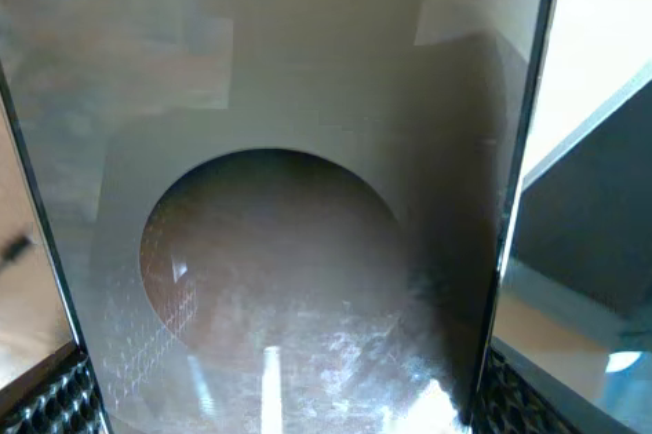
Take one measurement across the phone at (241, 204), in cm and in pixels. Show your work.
Actual span ≈ 7.8 cm
Edge pixels: (35, 204), (516, 204)
Span in pixels = 516 − 35 = 481 px
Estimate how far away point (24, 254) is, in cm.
37.9
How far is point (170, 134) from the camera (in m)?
0.067
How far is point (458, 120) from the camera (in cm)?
6.5
